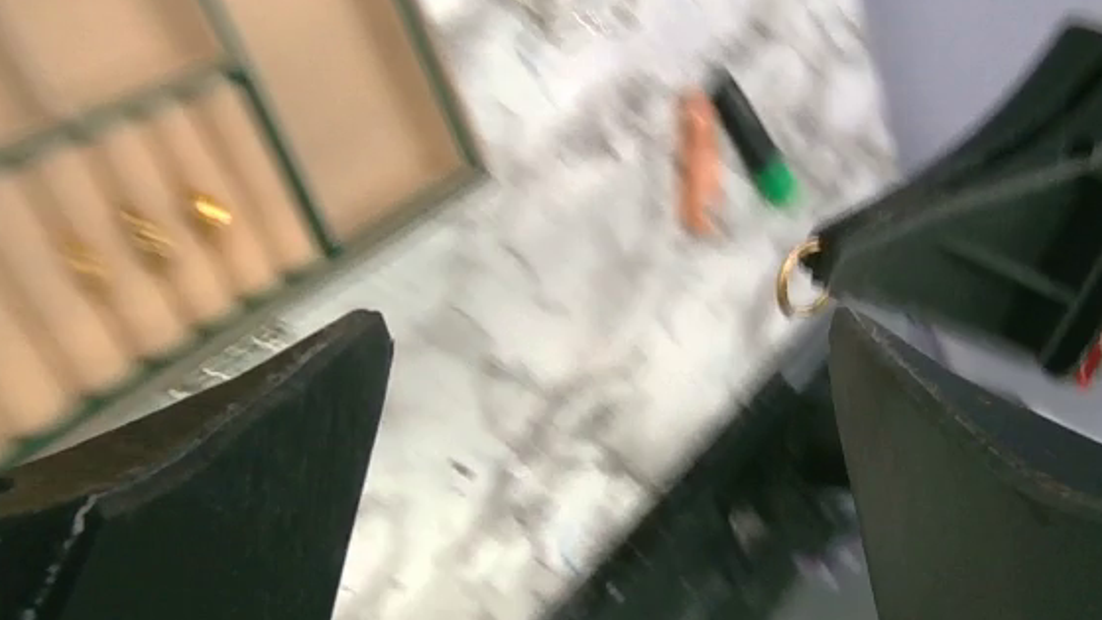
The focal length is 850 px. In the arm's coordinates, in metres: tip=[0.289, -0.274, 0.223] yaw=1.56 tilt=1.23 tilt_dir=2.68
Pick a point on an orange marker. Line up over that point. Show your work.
Orange marker: at (699, 156)
Where the gripper would land: (211, 335)
Error right in the image: about 0.300 m
Error up in the image: about 0.110 m
Image right, in the arm's axes = (cos(yaw), sin(yaw)) = (cos(1.56), sin(1.56)) = (0.011, 1.000)
Image up, in the arm's axes = (-sin(yaw), cos(yaw)) = (-1.000, 0.011)
Move = error right * image right + error up * image up = 0.300 * (0.011, 1.000) + 0.110 * (-1.000, 0.011) = (-0.107, 0.301) m
Target = tip + move = (0.289, -0.274) + (-0.107, 0.301) = (0.182, 0.027) m
Length of the move = sqrt((-0.107)^2 + 0.301^2) = 0.319 m
Already lined up (within 0.02 m)? 0.319 >= 0.02, so no
